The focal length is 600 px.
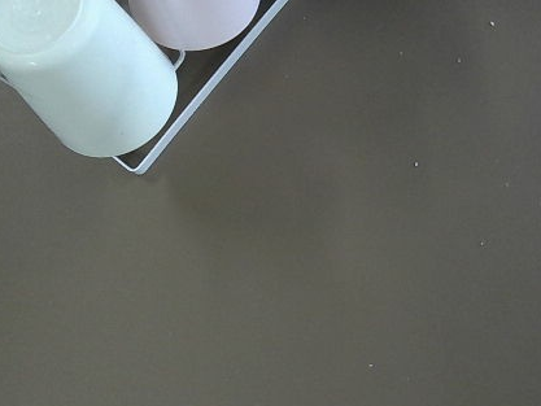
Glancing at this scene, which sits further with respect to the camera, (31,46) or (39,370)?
(39,370)

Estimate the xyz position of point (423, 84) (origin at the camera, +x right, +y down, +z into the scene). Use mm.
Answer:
(104, -80, 405)

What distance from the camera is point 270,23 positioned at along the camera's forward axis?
0.421m

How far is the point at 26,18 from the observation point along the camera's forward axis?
0.262 meters

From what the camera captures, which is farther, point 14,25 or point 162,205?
point 162,205

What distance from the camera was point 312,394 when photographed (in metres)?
0.388

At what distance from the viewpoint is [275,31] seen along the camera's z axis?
1.376 ft

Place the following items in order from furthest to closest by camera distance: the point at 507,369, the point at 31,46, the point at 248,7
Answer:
the point at 507,369 → the point at 248,7 → the point at 31,46

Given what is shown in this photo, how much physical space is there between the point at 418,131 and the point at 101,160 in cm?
21.8

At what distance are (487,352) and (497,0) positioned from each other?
0.235 meters

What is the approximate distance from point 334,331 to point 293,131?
0.135 m

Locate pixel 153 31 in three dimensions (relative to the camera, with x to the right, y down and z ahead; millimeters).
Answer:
(-63, -92, 323)

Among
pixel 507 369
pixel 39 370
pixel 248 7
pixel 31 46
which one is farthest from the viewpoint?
pixel 39 370

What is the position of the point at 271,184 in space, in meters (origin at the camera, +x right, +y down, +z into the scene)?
(0.001, -0.012, 0.407)

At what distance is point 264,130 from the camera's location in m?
0.412

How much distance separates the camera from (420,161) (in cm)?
39.9

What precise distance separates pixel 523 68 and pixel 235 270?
9.29 inches

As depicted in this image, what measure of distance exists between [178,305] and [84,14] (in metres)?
0.208

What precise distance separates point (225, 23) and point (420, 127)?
15.7 centimetres

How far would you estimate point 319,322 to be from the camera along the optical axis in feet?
1.290

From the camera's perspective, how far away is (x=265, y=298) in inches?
15.68

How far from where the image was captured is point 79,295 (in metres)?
0.411
